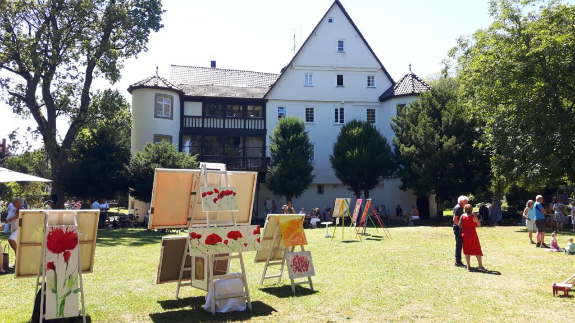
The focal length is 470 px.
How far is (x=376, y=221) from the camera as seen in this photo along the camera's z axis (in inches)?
1310

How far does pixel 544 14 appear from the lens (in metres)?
25.8

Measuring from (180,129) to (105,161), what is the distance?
24.7 feet

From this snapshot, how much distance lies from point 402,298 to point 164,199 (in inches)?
180

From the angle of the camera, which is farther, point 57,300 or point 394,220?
point 394,220

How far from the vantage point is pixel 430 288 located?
30.7 ft

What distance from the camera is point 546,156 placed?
24750mm

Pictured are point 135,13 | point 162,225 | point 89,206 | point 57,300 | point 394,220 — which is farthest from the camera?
point 89,206

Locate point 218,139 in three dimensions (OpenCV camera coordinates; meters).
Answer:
(-5.44, -1.75, 37.31)

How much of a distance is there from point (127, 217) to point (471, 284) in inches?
989

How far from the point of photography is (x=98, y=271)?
11328 mm

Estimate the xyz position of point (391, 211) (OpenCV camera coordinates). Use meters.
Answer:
(8.27, 3.99, 37.50)

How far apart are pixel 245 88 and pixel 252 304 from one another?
32.7 m

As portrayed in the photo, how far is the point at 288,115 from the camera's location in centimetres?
3697

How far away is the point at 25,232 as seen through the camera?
691 cm

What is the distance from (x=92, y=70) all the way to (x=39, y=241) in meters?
27.2

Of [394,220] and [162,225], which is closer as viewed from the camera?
[162,225]

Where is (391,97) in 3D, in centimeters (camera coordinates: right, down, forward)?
(834, -515, 3781)

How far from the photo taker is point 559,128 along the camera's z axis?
24.2m

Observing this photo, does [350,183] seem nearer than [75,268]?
No

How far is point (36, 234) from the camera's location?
22.9 feet

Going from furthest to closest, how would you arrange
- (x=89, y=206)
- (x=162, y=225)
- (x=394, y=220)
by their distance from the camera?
(x=89, y=206) > (x=394, y=220) > (x=162, y=225)

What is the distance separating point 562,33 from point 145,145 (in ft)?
83.9
